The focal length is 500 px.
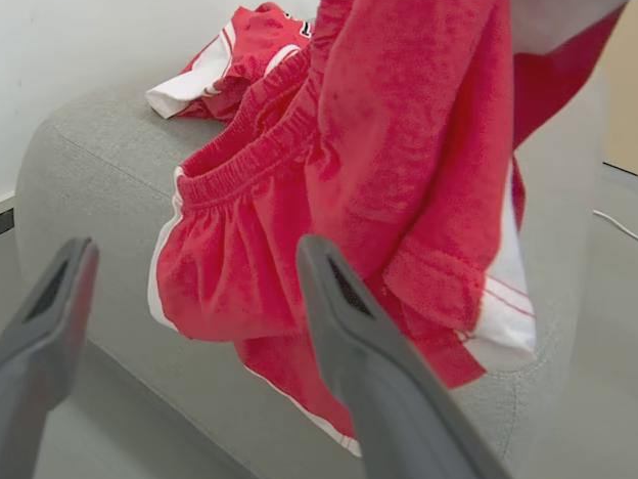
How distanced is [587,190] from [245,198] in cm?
58.5

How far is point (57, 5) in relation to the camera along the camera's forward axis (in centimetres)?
65.3

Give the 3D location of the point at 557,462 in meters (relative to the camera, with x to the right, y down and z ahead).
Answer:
(0.315, 0.301, 0.786)

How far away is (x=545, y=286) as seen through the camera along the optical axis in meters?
0.47

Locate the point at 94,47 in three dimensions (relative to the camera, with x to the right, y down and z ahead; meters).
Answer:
(-0.366, -0.322, 0.755)

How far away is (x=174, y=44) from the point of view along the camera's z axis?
0.94 metres

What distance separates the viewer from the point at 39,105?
0.70 meters

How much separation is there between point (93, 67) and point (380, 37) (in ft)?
2.55

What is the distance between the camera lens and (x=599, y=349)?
1005mm

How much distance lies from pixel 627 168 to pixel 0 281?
165.1cm

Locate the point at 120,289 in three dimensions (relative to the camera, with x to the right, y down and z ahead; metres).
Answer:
(-0.192, 0.050, 0.463)

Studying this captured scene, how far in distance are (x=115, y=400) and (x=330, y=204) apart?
0.56 m

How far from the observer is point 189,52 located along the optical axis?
99.6 cm

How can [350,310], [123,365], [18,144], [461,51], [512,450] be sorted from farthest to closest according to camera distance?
[18,144]
[123,365]
[512,450]
[461,51]
[350,310]

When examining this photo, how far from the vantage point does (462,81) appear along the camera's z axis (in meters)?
0.15

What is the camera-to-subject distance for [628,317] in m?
1.10

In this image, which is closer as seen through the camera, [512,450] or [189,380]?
[512,450]

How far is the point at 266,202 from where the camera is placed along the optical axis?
19.7cm

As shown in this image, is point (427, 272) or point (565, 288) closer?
point (427, 272)

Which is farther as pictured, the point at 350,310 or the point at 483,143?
the point at 483,143

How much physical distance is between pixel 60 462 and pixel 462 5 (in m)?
0.60

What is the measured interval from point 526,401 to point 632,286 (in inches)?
35.93

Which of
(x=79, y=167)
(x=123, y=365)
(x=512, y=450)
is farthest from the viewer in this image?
(x=123, y=365)
